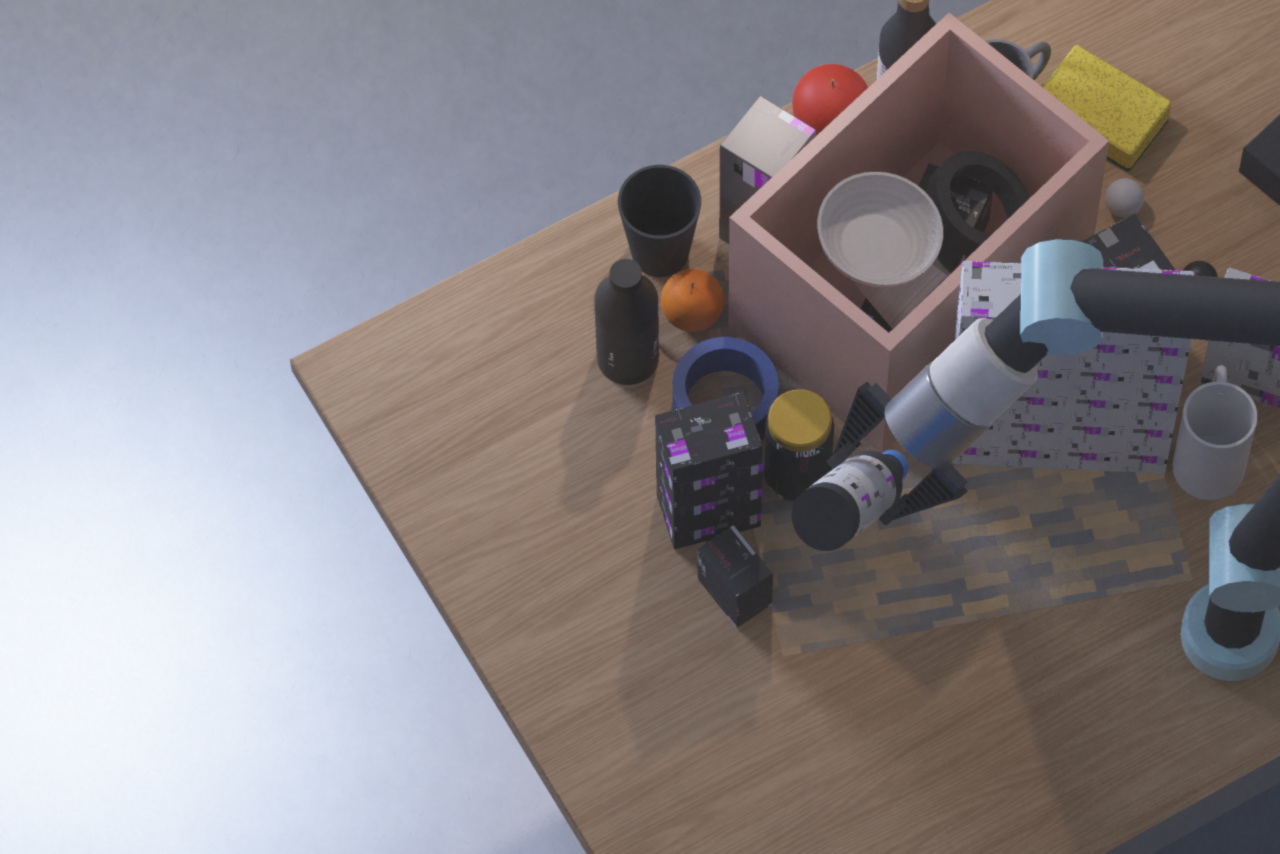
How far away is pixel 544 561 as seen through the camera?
4.664 metres

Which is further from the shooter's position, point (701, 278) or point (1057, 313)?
point (701, 278)

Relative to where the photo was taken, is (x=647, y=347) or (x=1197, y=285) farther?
(x=647, y=347)

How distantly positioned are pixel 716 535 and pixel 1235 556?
1.697ft

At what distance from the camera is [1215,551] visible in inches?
175.08

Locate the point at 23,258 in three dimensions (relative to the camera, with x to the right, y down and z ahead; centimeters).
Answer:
(-72.9, -19.9, 587.8)

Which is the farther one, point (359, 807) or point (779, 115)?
point (359, 807)

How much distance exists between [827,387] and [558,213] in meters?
1.256

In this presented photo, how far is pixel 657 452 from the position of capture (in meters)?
4.592

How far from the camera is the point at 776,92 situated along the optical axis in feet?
19.567

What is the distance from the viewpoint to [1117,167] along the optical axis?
4840 mm

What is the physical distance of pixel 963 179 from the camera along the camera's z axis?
15.600ft

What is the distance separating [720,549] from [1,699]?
4.360 ft

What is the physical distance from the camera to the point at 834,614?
463.7 centimetres

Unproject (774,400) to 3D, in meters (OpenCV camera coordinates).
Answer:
(0.127, -0.025, 4.680)

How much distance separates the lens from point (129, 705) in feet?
18.465

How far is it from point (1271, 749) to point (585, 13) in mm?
1770
